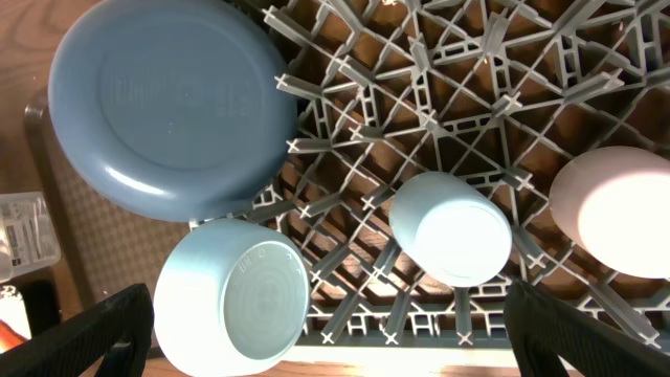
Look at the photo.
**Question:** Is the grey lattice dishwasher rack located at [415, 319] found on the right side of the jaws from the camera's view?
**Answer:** Yes.

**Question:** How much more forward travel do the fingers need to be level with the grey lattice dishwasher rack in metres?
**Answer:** 0.178 metres.

